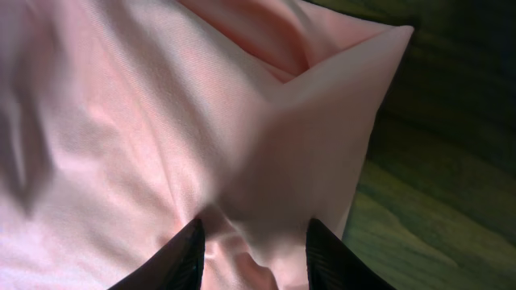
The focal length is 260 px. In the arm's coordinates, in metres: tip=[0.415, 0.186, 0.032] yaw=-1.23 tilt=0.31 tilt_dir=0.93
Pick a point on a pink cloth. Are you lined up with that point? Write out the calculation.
Pink cloth: at (189, 107)
Going straight down, the gripper lands at: (256, 234)
Gap right in the picture: about -0.027 m
Gap up in the picture: about 0.047 m
Picture right, in the arm's axes = (cos(yaw), sin(yaw)) = (cos(-1.23), sin(-1.23)) = (0.334, -0.942)
Picture up, in the arm's axes = (-sin(yaw), cos(yaw)) = (0.942, 0.334)
Move = gap right * picture right + gap up * picture up = -0.027 * (0.334, -0.942) + 0.047 * (0.942, 0.334) = (0.035, 0.041) m
Goal = tip + move = (0.415, 0.186) + (0.035, 0.041) = (0.450, 0.227) m
Distance to move = sqrt(0.035^2 + 0.041^2) = 0.054 m
Lined up (within 0.02 m)? 0.054 >= 0.02, so no
